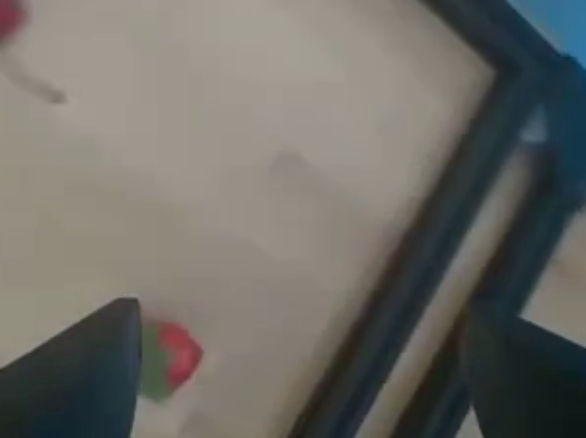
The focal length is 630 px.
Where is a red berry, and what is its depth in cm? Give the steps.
Position in the image: (178, 359)
Edges: (170, 398), (174, 322)
Apparent size = √((174 − 170)² + (398 − 322)²) = 76 px
True size ≈ 3.2 cm
Distance = focal length × true size / apparent size = 630 × 3.2 / 76 = 26.5 cm
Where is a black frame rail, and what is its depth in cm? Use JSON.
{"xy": [409, 306], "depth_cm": 30.1}
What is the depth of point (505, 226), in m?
0.33
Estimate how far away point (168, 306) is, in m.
0.27
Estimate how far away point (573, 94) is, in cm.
33.0
